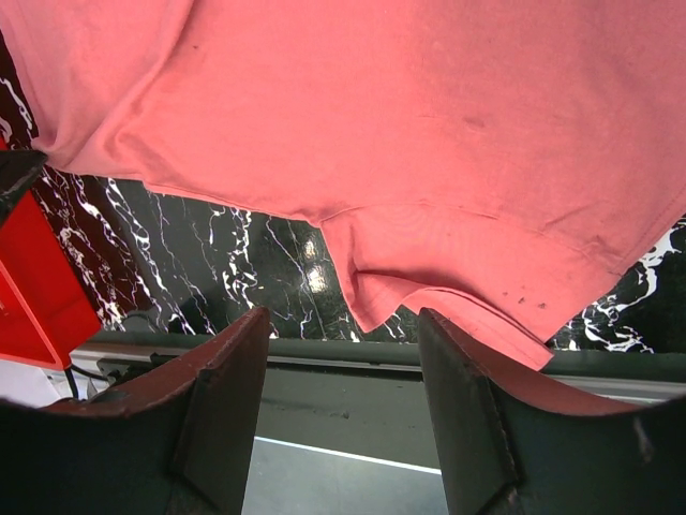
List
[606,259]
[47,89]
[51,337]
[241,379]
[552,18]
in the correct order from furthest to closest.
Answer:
[51,337] > [47,89] > [606,259] > [552,18] > [241,379]

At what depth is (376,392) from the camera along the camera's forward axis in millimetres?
433

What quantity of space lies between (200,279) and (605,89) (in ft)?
1.322

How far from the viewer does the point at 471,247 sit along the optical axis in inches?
12.49

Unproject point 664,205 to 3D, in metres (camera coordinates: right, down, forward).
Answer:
(0.194, -0.035, 0.254)

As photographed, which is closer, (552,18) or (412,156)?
(552,18)

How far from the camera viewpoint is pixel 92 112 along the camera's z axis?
396mm

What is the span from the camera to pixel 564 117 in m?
0.255

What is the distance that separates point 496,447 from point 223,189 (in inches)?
14.08

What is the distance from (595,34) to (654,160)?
81 mm

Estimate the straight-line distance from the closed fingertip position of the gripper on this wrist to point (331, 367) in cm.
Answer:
31.6

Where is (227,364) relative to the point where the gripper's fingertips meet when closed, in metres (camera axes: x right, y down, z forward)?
(-0.026, 0.005, -0.051)

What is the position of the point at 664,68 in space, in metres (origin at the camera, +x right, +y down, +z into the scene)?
(0.172, -0.105, 0.225)

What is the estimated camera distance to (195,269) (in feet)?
1.520

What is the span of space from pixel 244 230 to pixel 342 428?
253 mm

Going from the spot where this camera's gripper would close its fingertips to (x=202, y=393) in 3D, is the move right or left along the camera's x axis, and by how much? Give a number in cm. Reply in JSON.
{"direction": "left", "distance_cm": 2.7}

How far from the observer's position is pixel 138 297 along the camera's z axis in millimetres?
534

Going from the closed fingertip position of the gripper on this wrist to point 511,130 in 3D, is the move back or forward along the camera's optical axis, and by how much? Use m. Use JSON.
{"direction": "forward", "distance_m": 0.121}

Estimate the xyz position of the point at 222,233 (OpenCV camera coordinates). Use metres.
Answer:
(-0.125, -0.029, 0.420)

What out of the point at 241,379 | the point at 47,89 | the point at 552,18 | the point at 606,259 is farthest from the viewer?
the point at 47,89

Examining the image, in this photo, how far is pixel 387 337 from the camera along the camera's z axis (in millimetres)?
395

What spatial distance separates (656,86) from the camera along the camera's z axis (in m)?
0.230

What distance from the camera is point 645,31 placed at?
221 mm

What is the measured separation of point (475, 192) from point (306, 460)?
1.381 feet

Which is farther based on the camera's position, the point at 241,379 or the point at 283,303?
the point at 283,303

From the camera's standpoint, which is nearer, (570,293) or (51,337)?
(570,293)

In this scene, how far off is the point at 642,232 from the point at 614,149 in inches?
2.26
